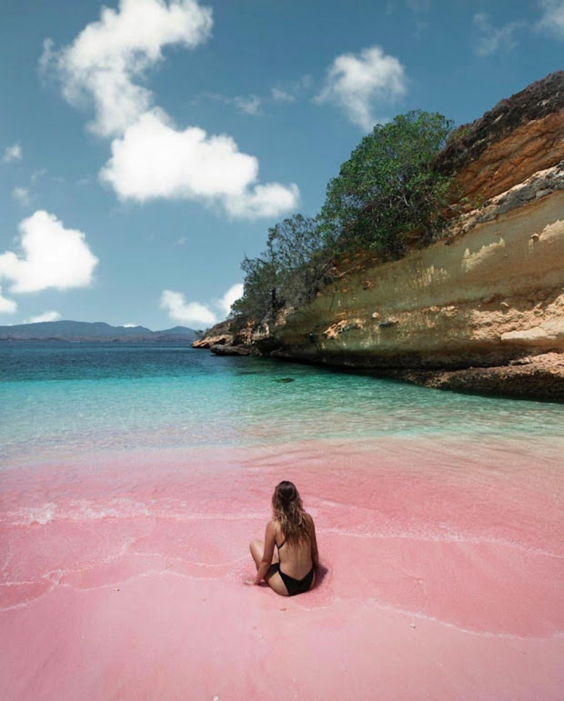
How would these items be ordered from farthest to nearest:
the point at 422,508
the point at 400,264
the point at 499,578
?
the point at 400,264 > the point at 422,508 > the point at 499,578

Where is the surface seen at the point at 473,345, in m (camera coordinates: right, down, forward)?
(6.44, -0.15, 12.34)

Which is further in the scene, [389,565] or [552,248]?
[552,248]

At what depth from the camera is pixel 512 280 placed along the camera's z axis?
1121 centimetres

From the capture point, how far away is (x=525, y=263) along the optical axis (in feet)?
35.6

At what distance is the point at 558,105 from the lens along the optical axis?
419 inches

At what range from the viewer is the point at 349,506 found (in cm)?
436

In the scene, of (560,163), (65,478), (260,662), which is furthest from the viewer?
(560,163)

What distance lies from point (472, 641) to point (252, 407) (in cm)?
884

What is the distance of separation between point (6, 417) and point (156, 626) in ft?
31.8

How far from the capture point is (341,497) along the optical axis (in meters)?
4.62

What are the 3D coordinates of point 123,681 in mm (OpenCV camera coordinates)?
(-895, 1868, 2070)

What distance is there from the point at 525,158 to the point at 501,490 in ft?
37.0

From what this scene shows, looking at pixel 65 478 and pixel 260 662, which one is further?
pixel 65 478

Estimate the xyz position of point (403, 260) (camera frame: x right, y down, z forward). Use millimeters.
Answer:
(4930, -3656, 14898)

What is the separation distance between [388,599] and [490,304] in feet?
37.2

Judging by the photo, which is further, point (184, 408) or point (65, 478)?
point (184, 408)

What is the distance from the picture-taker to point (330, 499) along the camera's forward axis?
4.59m

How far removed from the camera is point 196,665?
217 cm

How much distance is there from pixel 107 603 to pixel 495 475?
4902mm

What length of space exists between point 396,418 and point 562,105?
10.3 m

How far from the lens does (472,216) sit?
12391 millimetres

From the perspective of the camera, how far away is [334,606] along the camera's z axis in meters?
2.68
